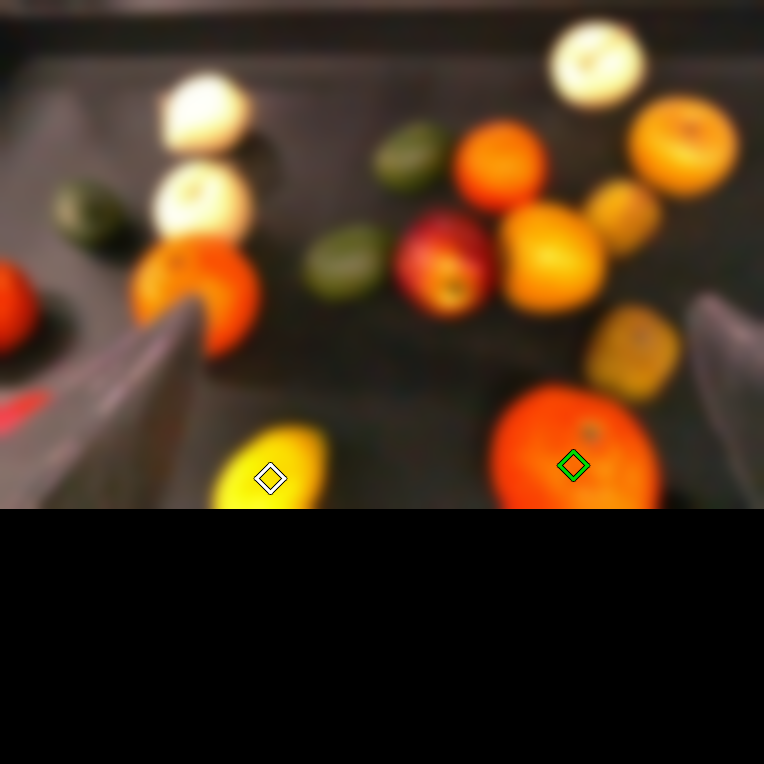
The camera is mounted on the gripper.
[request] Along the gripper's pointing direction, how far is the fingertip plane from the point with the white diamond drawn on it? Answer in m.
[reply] around 0.155 meters
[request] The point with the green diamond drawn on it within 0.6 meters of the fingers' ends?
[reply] yes
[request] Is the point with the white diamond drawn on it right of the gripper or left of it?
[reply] left
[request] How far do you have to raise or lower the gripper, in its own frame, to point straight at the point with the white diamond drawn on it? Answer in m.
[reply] down 0.281 meters
